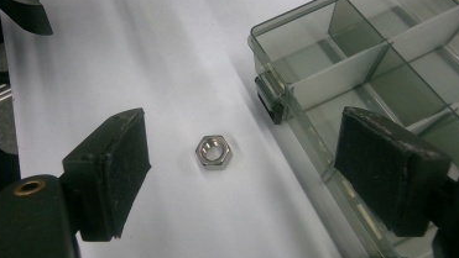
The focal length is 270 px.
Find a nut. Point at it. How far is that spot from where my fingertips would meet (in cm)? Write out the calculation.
Where the fingertips would meet: at (244, 147), depth: about 11.2 cm
Nut: at (213, 149), depth: about 18.3 cm
Ahead = object depth - fingertip depth = 18.3 - 11.2 = 7.1 cm
Right of the fingertips: about -1.6 cm
Down from the fingertips: about 0.6 cm
Distance = sqrt(ahead^2 + right^2 + down^2) = sqrt(7.1^2 + (-1.6)^2 + 0.6^2) = 7.3 cm
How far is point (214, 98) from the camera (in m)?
0.201
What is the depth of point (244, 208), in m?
0.167
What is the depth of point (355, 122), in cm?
9.0
